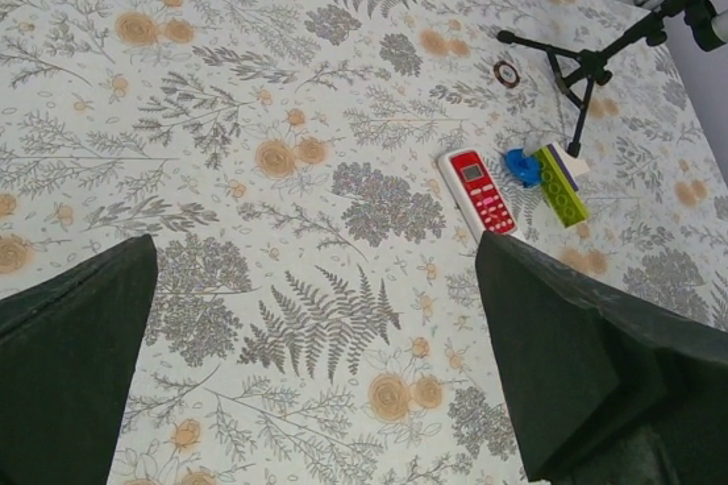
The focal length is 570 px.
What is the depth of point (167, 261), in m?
0.459
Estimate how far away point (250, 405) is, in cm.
43.8
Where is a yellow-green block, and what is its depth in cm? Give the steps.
Pixel: (558, 189)
Endpoints: (536, 153), (577, 222)
Apparent size = √((577 − 536)² + (222 − 153)²) = 80 px
Physical size ≈ 9.2 cm
Depth = focal length × physical size ÷ apparent size = 570 × 9.2 ÷ 80 = 65.5 cm
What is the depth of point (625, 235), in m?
0.704
